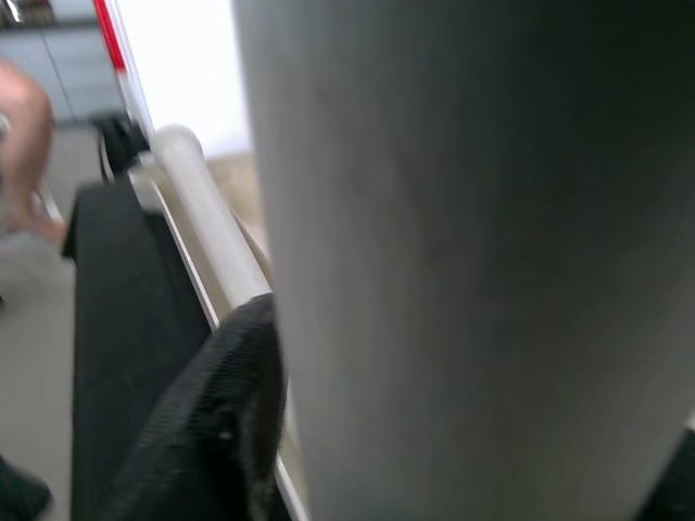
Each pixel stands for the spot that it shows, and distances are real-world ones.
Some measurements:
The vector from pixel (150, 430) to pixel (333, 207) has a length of 4.4 cm.
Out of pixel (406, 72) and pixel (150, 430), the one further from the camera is pixel (150, 430).
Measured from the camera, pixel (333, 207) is 4.8 cm away.
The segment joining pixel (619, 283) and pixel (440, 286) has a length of 2.0 cm.
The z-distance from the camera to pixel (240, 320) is 8.0 cm.
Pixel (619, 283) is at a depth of 4.9 cm.
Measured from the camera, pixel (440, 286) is 5.0 cm away.
